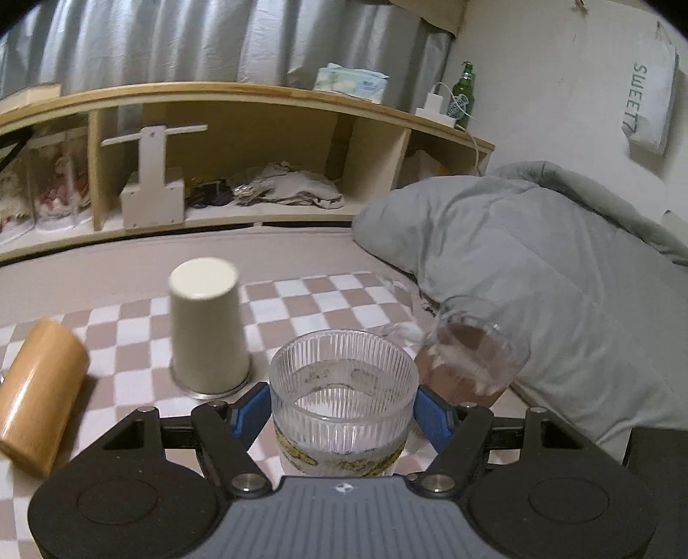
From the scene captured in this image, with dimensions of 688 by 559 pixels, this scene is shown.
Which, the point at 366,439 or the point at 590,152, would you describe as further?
the point at 590,152

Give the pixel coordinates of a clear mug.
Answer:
(469,348)

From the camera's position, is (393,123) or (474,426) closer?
(474,426)

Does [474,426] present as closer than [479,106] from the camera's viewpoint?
Yes

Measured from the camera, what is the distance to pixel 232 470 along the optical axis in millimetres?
65

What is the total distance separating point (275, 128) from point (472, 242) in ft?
1.977

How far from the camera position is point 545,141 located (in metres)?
0.665

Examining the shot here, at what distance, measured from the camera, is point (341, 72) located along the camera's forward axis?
0.638 m

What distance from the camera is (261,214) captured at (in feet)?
2.153

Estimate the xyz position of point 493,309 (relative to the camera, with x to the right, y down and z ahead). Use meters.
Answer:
(0.118, -0.003, 0.233)

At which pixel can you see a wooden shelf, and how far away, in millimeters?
(241,98), 472 millimeters

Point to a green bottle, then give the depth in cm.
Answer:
(465, 95), 79.5 cm

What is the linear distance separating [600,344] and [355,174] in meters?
0.768

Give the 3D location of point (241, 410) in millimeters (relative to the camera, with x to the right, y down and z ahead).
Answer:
(-37, 36, 111)

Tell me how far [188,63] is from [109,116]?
281mm

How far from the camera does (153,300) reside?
1.081 ft

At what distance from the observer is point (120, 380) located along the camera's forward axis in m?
0.242

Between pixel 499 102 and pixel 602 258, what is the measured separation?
2.161 ft

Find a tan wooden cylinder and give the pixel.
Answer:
[39,395]

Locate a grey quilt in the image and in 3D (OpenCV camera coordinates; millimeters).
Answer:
(537, 266), at (305, -74, 435)

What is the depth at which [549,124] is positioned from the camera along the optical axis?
63.7 centimetres

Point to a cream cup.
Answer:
[207, 322]

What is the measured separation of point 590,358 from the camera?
34.9 centimetres
